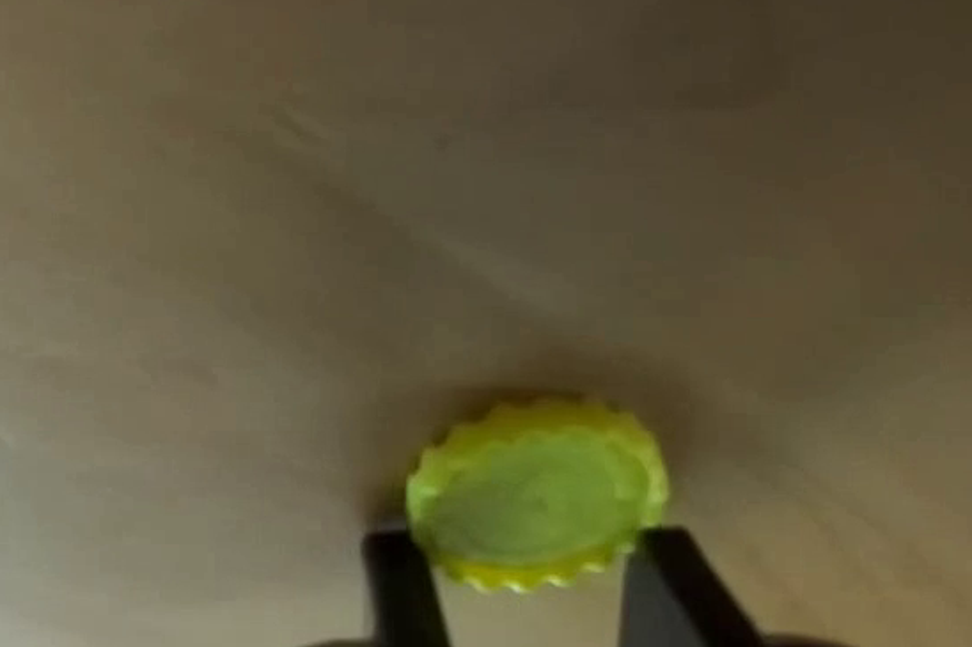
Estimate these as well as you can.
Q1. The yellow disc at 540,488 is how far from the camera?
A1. 15.6 centimeters

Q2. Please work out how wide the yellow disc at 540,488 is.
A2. 3.3 centimeters

